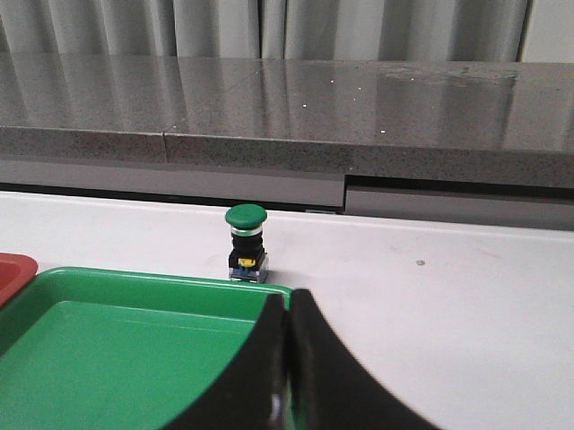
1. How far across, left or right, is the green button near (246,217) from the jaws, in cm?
It comes to 3.9cm left.
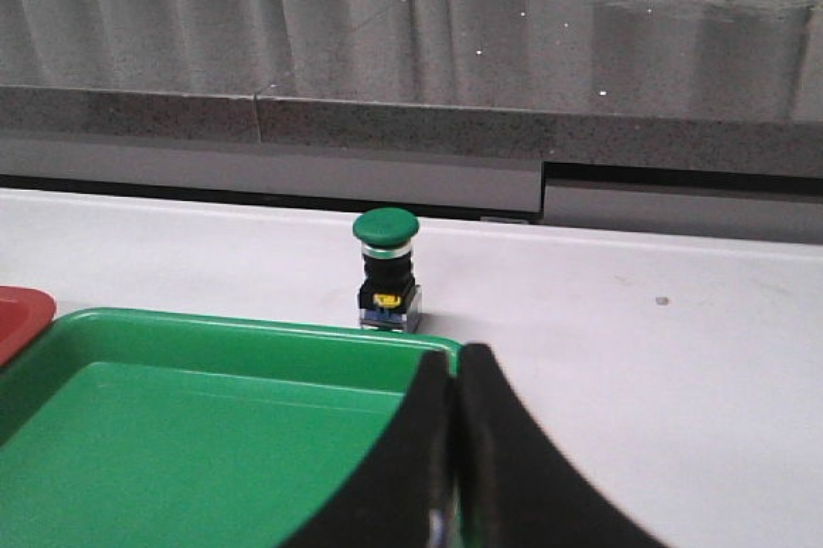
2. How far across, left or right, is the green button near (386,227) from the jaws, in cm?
It comes to 4.1cm left.
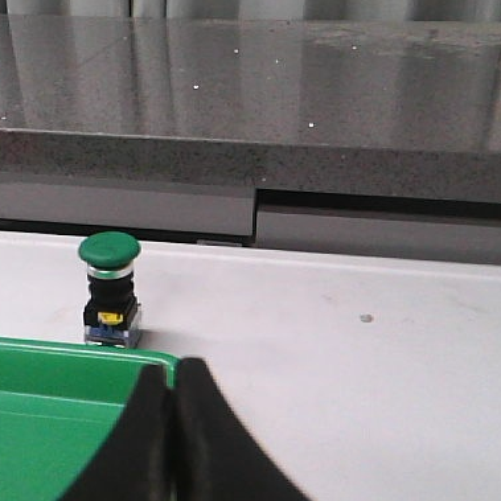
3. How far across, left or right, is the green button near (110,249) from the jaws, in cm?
It comes to 3.9cm left.
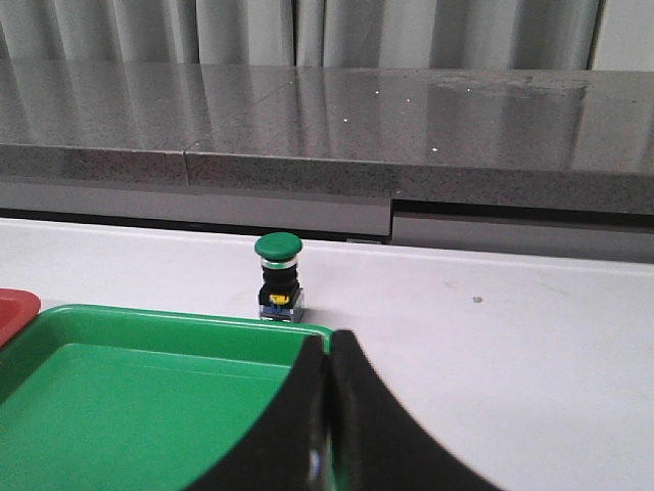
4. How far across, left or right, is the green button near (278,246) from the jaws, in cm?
It comes to 4.1cm left.
